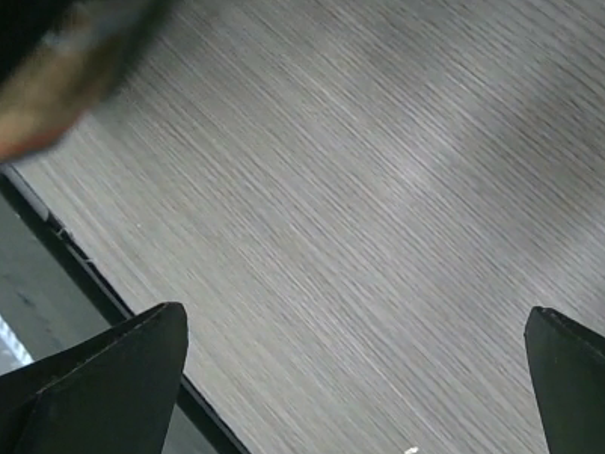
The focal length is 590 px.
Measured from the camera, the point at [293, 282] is 28.0 centimetres away.
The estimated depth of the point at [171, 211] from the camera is 32.4 centimetres.
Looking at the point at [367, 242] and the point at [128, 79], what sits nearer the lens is the point at [367, 242].
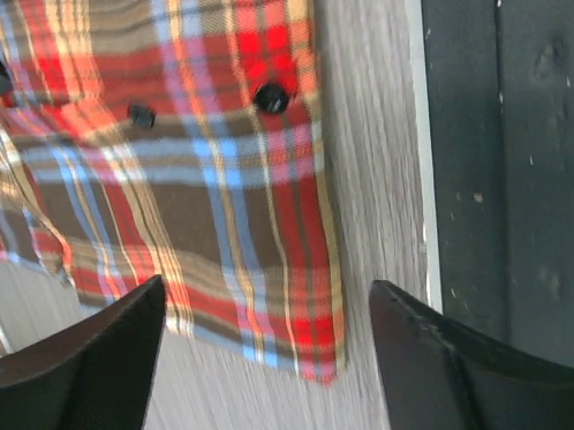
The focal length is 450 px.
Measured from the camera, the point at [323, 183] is 18.3 centimetres away.
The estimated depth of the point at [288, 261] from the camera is 19.6 centimetres.
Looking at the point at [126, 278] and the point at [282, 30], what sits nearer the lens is the point at [282, 30].
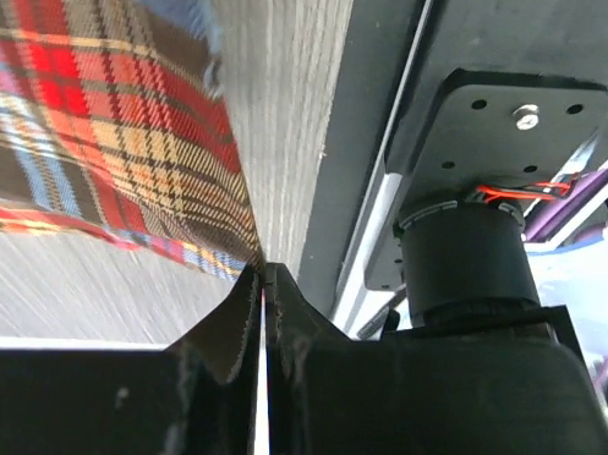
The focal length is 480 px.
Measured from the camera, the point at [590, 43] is 18.2 centimetres away.
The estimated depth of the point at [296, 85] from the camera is 19.8 centimetres.
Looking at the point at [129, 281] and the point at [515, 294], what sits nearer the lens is the point at [515, 294].
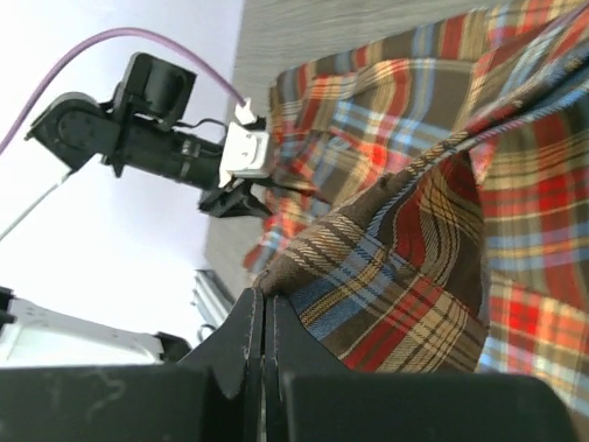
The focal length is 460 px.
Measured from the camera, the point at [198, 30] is 79.5 centimetres away.
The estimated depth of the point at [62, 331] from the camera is 51.4 centimetres.
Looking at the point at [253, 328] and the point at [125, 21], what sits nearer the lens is the point at [253, 328].
